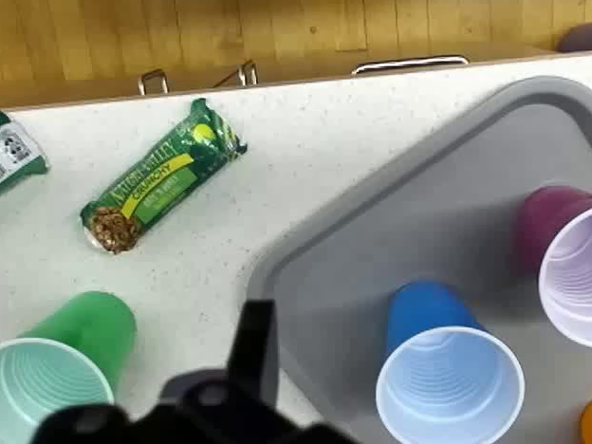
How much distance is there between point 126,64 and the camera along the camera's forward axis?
1.353 m

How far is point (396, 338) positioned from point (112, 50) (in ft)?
3.491

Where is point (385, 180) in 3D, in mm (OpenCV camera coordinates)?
(65, -29, 495)

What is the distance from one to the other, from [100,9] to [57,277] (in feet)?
2.988

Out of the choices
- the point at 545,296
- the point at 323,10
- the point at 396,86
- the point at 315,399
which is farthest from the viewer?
the point at 323,10

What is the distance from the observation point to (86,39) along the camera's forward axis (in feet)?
4.405

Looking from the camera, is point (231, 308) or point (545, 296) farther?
point (231, 308)

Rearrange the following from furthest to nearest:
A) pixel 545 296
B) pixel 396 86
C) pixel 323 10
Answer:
pixel 323 10, pixel 396 86, pixel 545 296

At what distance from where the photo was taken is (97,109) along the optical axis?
50.7 cm

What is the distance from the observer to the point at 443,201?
20.10 inches

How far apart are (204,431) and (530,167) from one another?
0.443m

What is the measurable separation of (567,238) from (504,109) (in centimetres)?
11.1

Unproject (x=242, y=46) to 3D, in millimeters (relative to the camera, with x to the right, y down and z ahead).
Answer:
(-100, -333, 1335)

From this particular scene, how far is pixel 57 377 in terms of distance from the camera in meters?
0.522

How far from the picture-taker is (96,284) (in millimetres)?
547

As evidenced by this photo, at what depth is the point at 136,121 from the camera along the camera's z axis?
1.668ft

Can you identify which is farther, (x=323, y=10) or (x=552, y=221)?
(x=323, y=10)

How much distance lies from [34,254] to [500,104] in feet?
1.192

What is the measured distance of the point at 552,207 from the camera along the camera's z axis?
449mm

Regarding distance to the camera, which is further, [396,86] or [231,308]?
[231,308]

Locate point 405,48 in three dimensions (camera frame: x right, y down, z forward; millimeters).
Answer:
(210, -330, 1324)

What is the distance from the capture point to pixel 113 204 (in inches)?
19.79

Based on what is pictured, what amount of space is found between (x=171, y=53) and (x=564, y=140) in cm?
98.8
